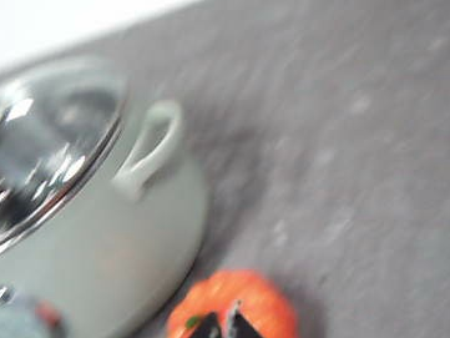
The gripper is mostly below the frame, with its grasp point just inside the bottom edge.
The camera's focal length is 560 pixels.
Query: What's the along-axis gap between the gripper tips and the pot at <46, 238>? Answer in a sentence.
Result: The approach depth from the fingertips to the pot at <46, 238> is about 0.200 m.
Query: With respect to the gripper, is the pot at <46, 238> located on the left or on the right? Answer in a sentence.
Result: Relative to the end effector, the pot at <46, 238> falls on the left.
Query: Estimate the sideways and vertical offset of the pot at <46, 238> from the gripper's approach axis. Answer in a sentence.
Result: To line the gripper up with the pot at <46, 238> in its own frame, it should move 0.108 m left and 0.064 m down.
